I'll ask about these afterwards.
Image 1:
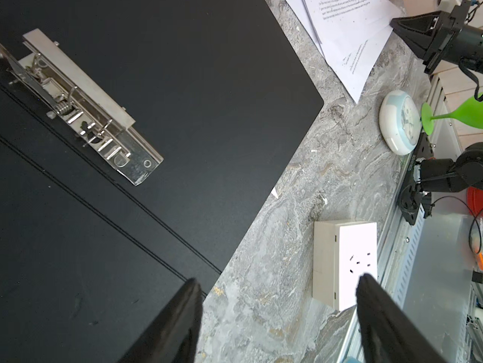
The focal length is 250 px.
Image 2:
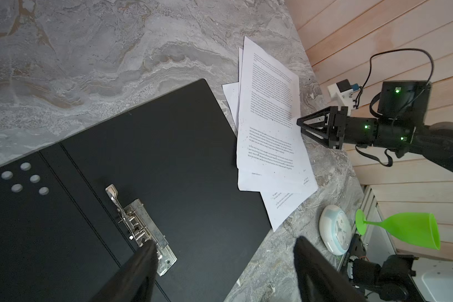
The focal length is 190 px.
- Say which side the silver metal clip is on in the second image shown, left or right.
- Left.
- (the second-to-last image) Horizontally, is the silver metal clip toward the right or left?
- Left.
